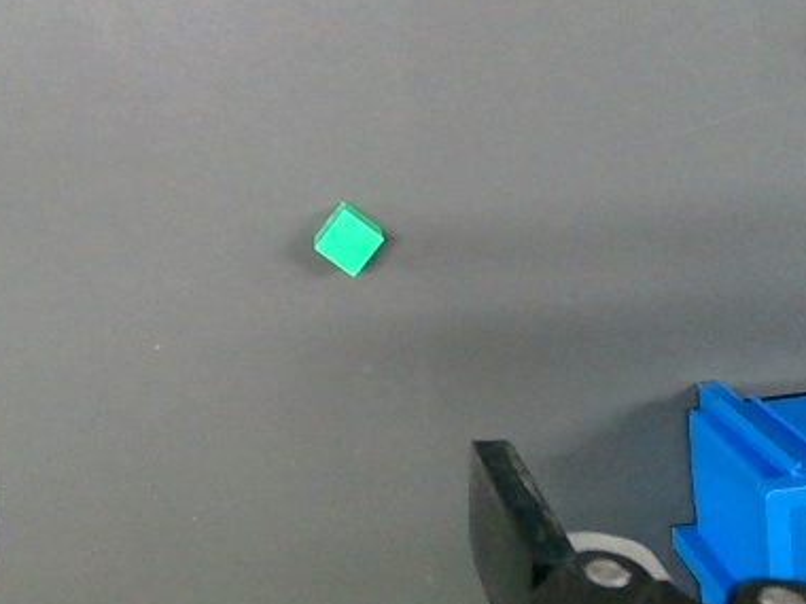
Operator: distance left right from fingers to the green cube? No need to be exact.
Robot: 2 inches right.
Operator: What is the remaining forward travel for the fingers to reach the green cube? No need to be exact.
Robot: Roughly 16 inches.
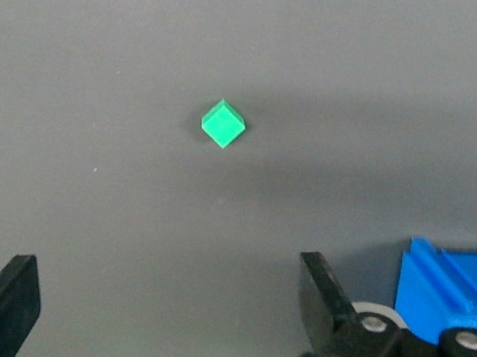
Operator: What is the remaining forward travel for the fingers to reach the green cube? No need to be exact.
Robot: Roughly 13 inches.
